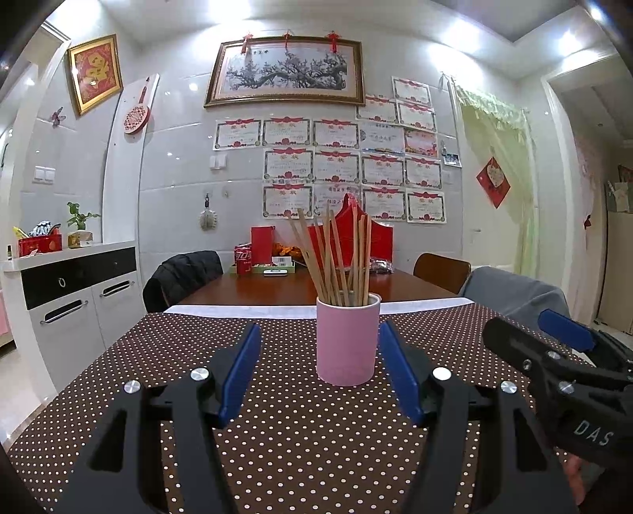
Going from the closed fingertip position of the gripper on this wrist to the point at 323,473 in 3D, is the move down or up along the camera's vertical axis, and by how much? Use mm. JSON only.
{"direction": "down", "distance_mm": 142}

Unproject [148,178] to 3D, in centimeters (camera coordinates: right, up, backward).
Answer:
(-106.3, 53.6, -118.0)

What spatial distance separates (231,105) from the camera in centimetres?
116.8

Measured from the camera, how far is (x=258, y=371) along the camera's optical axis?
1.028 ft

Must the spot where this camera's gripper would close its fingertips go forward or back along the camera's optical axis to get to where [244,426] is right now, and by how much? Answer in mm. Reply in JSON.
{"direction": "forward", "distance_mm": 74}

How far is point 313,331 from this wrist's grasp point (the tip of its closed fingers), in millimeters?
334

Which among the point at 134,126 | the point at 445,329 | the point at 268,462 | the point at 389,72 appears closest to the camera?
the point at 268,462

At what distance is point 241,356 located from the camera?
9.0 cm

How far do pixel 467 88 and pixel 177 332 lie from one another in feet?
7.36

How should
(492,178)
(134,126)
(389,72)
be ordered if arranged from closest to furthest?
1. (134,126)
2. (389,72)
3. (492,178)

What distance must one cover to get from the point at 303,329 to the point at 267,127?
1211 millimetres

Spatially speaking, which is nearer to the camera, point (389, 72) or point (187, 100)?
point (187, 100)

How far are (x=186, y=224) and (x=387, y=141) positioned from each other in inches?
50.62

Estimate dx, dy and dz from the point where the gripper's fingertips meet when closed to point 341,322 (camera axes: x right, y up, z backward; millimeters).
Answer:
(26, -31, -143)

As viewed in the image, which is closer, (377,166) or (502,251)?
(377,166)

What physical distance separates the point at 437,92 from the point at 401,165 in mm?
728

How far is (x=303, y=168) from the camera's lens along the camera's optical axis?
1.27 meters

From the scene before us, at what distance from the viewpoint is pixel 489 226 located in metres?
1.55

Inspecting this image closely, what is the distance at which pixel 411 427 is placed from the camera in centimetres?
19.9

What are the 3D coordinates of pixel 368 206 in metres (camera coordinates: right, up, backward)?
(0.284, 0.327, -1.336)

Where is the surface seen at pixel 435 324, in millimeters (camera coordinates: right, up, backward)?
(248, -127, -467)

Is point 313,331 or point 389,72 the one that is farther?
point 389,72

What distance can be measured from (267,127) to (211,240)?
721mm

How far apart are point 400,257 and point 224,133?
127.5 centimetres

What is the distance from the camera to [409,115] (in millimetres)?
1274

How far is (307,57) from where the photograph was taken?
1.14 m

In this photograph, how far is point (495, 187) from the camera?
1.53 metres
